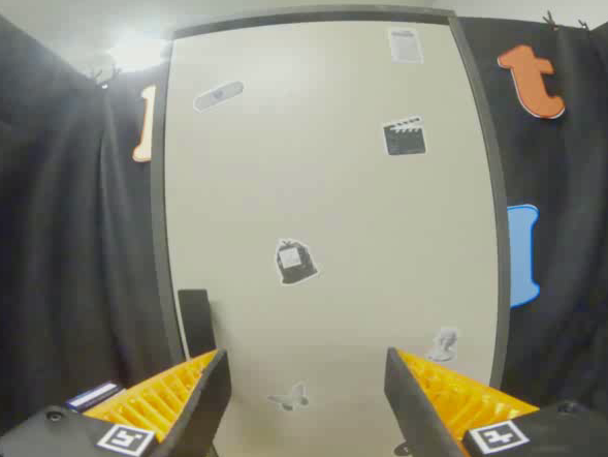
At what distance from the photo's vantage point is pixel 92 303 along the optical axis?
32.25 inches

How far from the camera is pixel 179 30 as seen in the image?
0.973 feet

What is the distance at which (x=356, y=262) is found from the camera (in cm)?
28.0

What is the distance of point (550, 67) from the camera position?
602 mm

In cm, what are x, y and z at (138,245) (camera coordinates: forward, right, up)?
(91.1, -48.5, -6.0)

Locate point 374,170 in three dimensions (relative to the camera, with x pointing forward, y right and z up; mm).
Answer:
(283, 60, 57)

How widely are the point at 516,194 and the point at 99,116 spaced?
1.265 metres

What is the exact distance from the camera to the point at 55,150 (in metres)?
0.749

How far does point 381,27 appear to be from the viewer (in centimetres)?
28.8

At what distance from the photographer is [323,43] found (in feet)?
0.949

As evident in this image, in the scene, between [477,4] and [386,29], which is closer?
[386,29]

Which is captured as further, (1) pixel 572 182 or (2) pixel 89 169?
(2) pixel 89 169

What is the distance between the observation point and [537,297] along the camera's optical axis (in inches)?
25.94

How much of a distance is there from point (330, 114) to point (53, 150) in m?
0.872

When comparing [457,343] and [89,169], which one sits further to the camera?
[89,169]

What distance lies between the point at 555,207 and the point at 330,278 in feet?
2.222

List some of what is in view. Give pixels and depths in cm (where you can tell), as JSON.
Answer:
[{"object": "dark upright handle", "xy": [195, 321]}, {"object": "tall pale shoe cabinet door", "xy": [329, 246], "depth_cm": 28.1}]

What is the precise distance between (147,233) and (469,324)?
890mm
